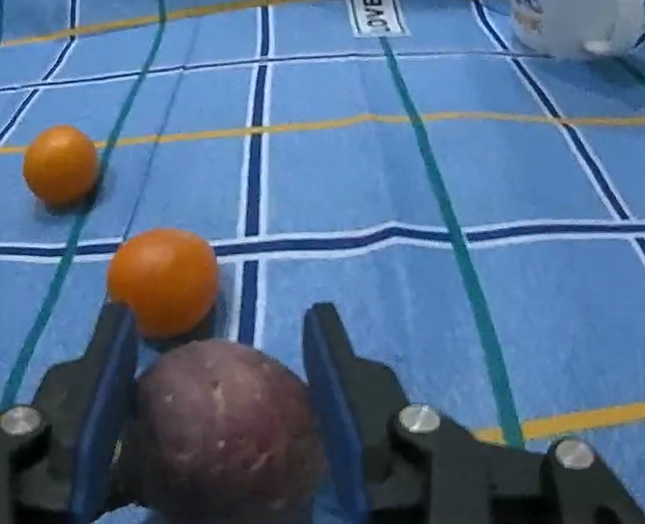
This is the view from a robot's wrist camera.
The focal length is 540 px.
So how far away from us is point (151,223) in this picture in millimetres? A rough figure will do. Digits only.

206

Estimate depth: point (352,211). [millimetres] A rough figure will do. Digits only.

204

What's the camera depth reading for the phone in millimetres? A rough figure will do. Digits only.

No phone in this image

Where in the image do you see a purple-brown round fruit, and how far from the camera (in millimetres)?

(227,436), 97 millimeters

